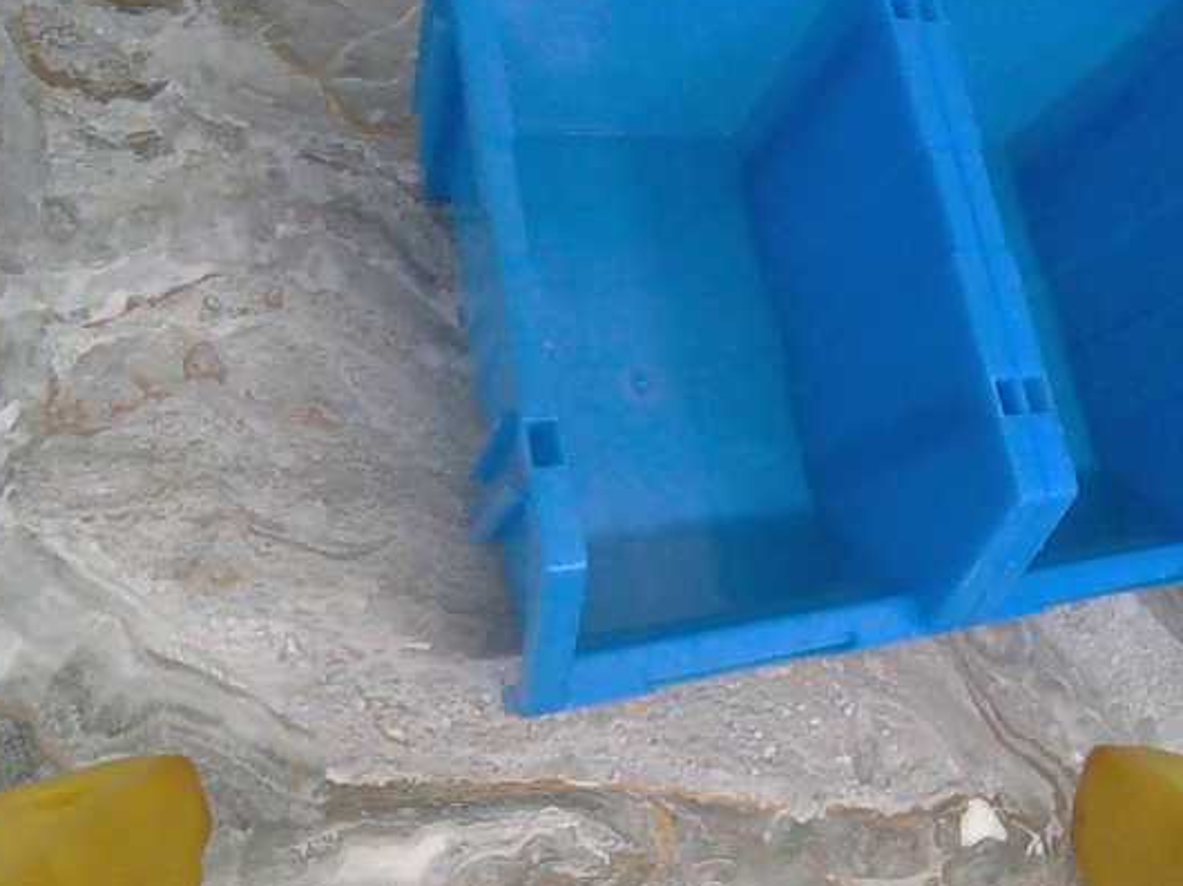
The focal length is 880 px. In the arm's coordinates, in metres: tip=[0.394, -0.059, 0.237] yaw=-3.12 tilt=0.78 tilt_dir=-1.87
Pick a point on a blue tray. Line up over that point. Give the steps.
Blue tray: at (896, 264)
Spot straight below the gripper: (443, 754)
Error right in the picture: about 0.133 m
Error up in the picture: about 0.158 m
Picture right, in the arm's axes = (cos(yaw), sin(yaw)) = (cos(-3.12), sin(-3.12)) = (-1.000, -0.022)
Picture up, in the arm's axes = (-sin(yaw), cos(yaw)) = (0.022, -1.000)
Move = error right * picture right + error up * picture up = 0.133 * (-1.000, -0.022) + 0.158 * (0.022, -1.000) = (-0.130, -0.161) m
Goal = tip + move = (0.394, -0.059) + (-0.130, -0.161) = (0.264, -0.220) m
Distance to move = sqrt((-0.130)^2 + (-0.161)^2) = 0.207 m
Lined up to begin with (within 0.02 m)? 0.207 >= 0.02, so no
